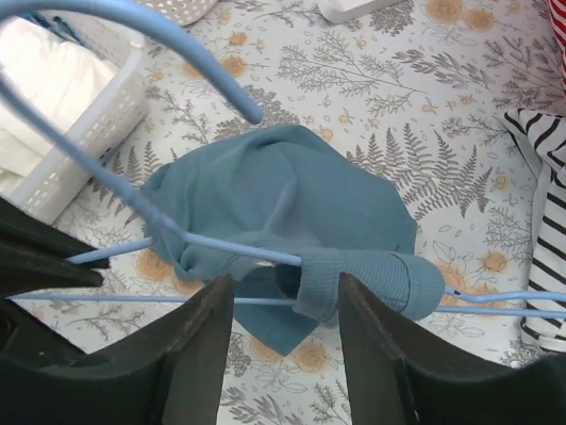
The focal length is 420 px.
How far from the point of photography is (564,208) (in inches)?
14.10

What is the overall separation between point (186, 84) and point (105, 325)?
11.12 inches

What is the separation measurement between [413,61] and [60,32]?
40.0 centimetres

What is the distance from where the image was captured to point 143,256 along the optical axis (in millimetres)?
442

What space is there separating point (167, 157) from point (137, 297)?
0.157 meters

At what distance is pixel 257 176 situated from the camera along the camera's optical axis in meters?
0.400

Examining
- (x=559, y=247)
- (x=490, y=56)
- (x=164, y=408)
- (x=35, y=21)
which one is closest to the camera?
(x=164, y=408)

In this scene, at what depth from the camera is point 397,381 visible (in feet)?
0.225

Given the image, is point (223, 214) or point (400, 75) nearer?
point (223, 214)

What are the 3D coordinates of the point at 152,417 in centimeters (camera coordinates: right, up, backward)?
(-2.1, -3.2, -6.5)

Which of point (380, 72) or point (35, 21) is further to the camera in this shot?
point (35, 21)

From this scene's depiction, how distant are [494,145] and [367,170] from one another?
0.131 metres

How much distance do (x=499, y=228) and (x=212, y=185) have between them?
27.9cm

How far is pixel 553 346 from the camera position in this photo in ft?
1.111

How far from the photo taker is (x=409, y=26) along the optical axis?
0.476 metres

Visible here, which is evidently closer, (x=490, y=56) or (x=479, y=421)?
(x=479, y=421)

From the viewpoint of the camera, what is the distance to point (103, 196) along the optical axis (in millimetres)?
469

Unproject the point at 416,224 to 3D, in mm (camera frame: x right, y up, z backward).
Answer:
(131, -12, -407)

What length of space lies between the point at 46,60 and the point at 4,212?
0.372 metres

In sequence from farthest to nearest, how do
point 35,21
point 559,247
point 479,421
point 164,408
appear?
point 35,21 → point 559,247 → point 164,408 → point 479,421

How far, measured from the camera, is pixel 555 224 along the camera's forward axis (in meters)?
0.360

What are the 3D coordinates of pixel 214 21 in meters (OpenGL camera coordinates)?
(-0.083, 0.230, -0.514)

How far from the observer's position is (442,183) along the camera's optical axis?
42.0cm
